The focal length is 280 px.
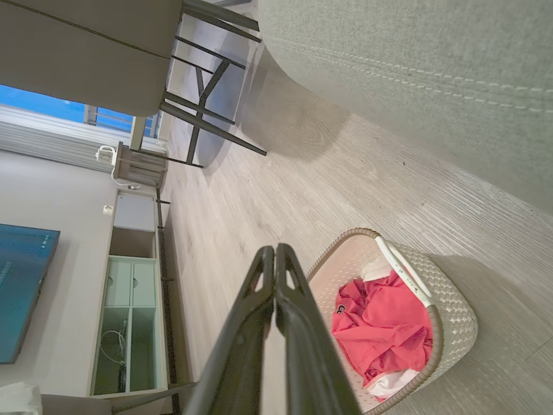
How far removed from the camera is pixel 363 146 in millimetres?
654

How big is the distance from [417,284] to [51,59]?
0.958 metres

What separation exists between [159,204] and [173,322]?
137.5cm

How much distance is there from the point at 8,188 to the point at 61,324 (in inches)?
68.22

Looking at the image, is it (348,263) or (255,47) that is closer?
(348,263)

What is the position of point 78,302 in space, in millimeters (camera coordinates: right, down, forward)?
(-1352, 652, 1892)

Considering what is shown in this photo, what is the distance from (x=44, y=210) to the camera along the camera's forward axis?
251.5 centimetres

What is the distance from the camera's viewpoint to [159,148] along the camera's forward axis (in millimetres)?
3283

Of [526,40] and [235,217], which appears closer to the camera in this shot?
[526,40]

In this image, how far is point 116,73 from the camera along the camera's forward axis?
79.4cm

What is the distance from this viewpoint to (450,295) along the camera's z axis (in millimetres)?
378

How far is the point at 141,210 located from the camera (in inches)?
96.43

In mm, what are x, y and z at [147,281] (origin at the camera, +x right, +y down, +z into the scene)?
(-846, 484, 1837)

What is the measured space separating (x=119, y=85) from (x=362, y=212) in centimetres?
77.9

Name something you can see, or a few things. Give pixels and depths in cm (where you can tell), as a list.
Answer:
- window [37,103]
- pale cabinet [132,299]: 169.0 cm

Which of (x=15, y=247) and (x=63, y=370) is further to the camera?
(x=15, y=247)

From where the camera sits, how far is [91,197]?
291.9 centimetres

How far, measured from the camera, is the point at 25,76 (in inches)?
27.59
